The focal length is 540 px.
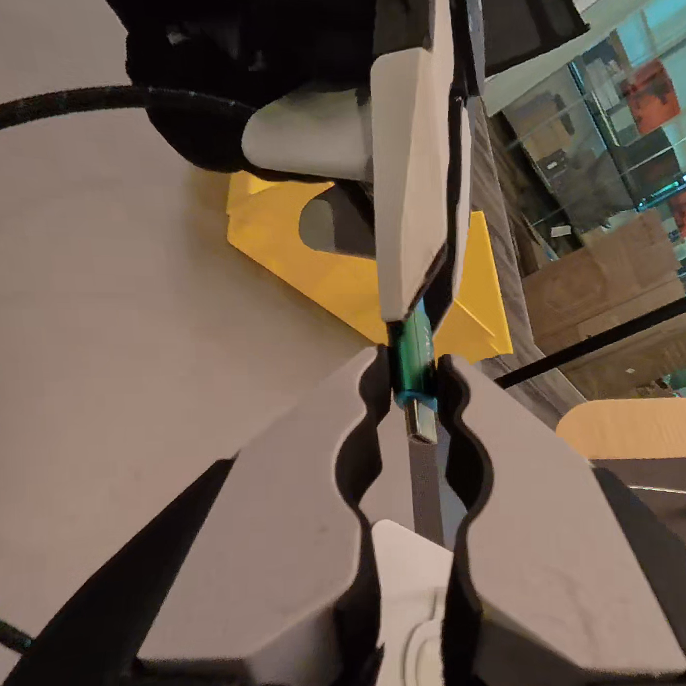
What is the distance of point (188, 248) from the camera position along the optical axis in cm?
41.2

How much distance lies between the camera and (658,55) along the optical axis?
494.5cm

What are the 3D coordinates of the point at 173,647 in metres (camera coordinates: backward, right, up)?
(-0.064, -0.020, -0.037)

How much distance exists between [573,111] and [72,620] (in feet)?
18.955

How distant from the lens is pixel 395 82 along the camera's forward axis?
0.142 metres

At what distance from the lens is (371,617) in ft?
0.238

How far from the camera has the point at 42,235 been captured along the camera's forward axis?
33.0 centimetres

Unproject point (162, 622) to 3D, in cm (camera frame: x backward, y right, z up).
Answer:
(-6.7, -2.2, -3.5)

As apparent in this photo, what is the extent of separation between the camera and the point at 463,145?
7.54 inches

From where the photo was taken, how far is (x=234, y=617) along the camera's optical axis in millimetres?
67

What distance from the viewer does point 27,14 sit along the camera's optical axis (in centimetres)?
40.0

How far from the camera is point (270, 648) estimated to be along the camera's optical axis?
0.204ft

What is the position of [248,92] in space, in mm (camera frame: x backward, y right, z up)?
(-189, -27, 78)
